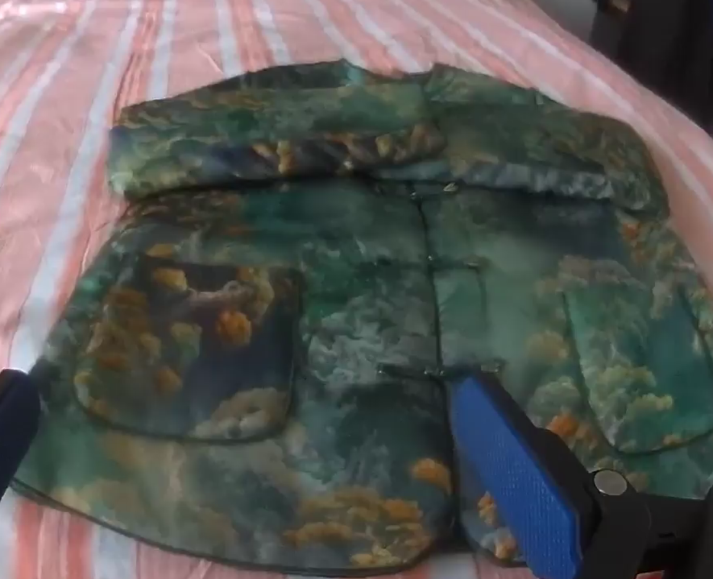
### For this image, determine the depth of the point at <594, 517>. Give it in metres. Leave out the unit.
0.070

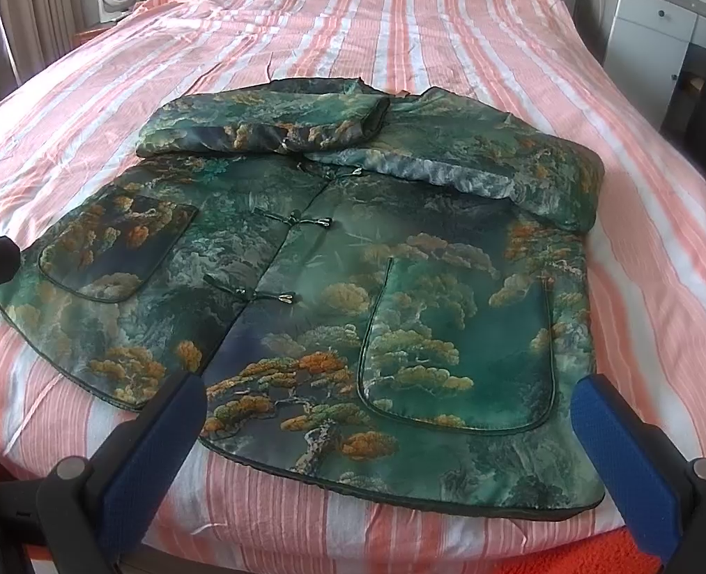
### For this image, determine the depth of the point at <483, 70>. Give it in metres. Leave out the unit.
0.811

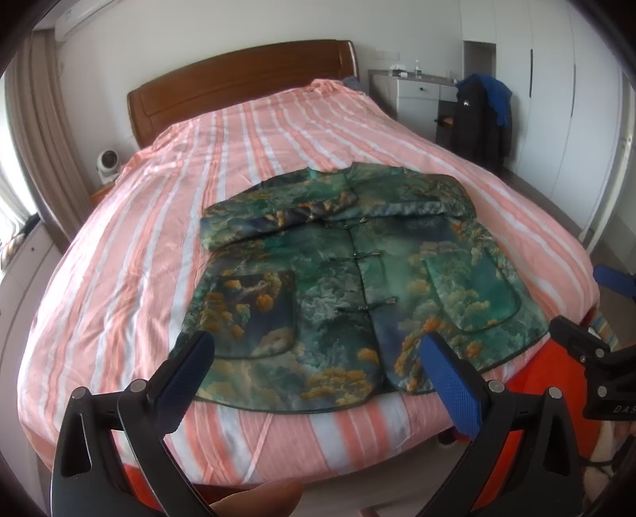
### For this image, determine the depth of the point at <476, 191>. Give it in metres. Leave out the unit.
0.566

